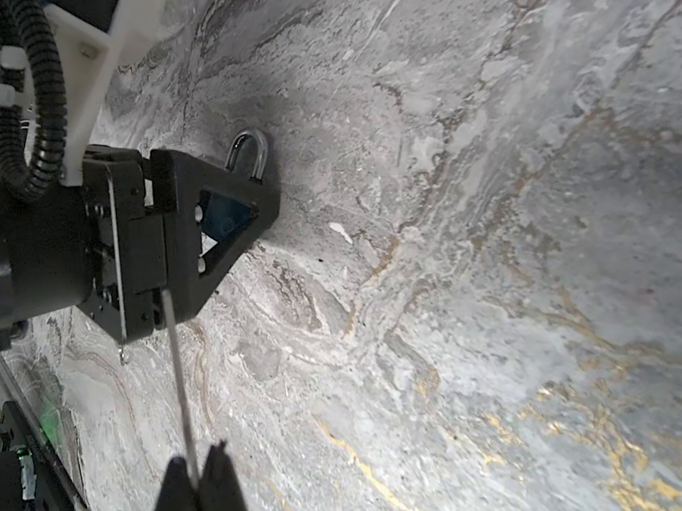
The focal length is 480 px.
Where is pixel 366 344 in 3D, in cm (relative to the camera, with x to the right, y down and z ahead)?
(0.8, 3.4, 21.5)

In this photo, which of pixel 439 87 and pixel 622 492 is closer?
pixel 622 492

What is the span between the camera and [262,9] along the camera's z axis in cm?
27.0

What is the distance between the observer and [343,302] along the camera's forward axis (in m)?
0.22

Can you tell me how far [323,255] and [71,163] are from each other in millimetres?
119

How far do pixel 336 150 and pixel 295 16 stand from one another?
0.262 ft

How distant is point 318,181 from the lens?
23.6cm

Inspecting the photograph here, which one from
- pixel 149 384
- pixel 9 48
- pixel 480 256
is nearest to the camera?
pixel 9 48

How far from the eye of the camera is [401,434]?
20.3 centimetres

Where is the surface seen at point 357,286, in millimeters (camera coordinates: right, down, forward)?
(5, 12, 219)

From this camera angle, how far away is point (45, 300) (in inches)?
6.38

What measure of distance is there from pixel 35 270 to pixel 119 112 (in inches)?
10.28

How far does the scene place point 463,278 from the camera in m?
0.19

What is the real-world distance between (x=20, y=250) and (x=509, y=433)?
0.573 feet

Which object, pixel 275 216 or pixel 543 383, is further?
pixel 275 216

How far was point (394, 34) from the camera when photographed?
21.6cm

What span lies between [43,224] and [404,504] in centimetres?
16.6

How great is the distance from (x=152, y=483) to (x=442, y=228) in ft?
0.77

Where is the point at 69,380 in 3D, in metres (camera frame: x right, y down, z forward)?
(-0.235, 0.105, 0.386)

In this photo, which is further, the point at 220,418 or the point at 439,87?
the point at 220,418

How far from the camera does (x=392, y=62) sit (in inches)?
8.51

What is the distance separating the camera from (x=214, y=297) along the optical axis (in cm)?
27.5

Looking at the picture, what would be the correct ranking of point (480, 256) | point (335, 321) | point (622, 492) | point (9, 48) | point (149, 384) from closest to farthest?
point (9, 48) → point (622, 492) → point (480, 256) → point (335, 321) → point (149, 384)
